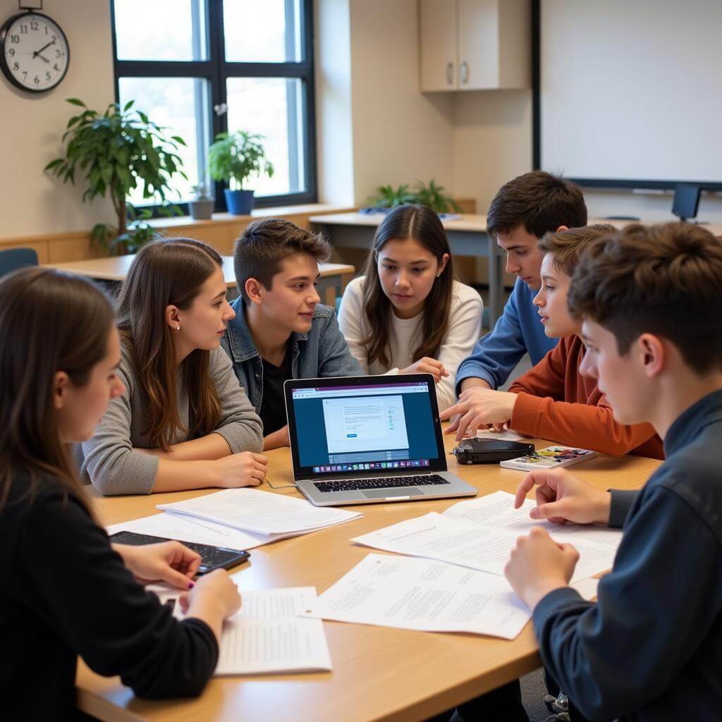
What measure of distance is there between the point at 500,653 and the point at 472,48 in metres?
6.16

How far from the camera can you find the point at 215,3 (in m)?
6.18

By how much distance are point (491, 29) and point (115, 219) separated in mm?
2824

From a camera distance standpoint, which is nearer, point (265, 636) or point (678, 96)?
point (265, 636)

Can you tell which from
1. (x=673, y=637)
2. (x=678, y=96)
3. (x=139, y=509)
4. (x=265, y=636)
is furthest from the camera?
(x=678, y=96)

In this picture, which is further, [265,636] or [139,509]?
[139,509]

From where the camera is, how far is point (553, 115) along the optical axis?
269 inches

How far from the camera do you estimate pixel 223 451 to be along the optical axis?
6.66 feet

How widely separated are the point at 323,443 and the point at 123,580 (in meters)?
0.87

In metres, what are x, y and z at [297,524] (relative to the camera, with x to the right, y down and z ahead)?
(-0.10, 0.27, 1.64)

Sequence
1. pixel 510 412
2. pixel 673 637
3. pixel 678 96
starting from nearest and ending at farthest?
pixel 673 637 → pixel 510 412 → pixel 678 96

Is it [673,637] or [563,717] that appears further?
[563,717]

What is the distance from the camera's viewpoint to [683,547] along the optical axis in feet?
3.37

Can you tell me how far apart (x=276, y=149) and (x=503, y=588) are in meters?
5.79

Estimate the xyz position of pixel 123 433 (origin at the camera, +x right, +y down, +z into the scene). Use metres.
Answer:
(-0.45, 0.14, 1.90)

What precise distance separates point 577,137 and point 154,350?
5274mm

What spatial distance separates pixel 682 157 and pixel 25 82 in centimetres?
383

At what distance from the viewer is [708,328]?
1094 mm

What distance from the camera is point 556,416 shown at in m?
2.07

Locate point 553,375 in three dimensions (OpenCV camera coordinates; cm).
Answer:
(45, 3, 235)

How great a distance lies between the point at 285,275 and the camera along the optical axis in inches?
96.7

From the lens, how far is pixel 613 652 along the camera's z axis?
1.06 m

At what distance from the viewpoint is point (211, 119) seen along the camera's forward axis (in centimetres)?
634
